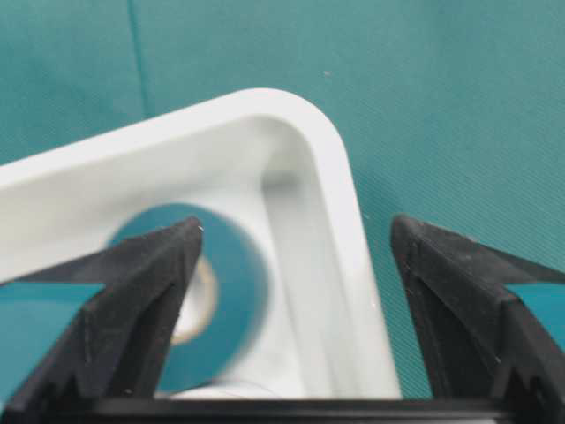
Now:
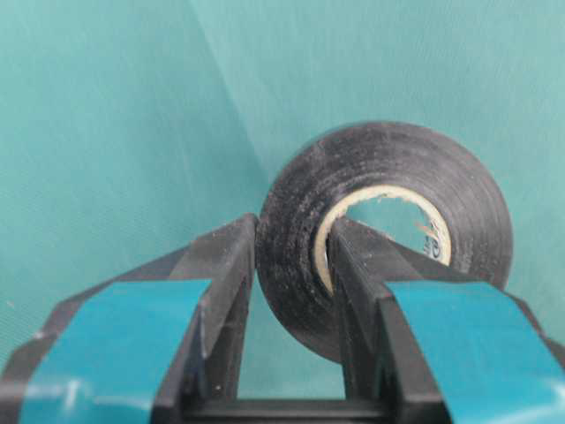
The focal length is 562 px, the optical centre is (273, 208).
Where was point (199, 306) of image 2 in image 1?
on the gripper
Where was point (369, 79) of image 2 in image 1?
out of view
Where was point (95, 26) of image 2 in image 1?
out of view
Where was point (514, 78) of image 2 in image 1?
out of view
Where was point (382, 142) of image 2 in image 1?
out of view
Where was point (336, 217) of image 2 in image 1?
moved
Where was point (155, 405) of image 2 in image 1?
on the gripper
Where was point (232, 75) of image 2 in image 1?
out of view
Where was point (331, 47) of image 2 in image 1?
out of view
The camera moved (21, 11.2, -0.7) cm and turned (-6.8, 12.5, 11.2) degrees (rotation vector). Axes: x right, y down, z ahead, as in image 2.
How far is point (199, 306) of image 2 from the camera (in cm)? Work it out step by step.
Same point in image 1: it moves with the camera, so can't triangulate
Depth by eye ≈ 8.5 cm
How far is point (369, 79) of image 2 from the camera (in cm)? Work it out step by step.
Same point in image 1: out of view, so can't triangulate
Depth by eye ≈ 21.3 cm
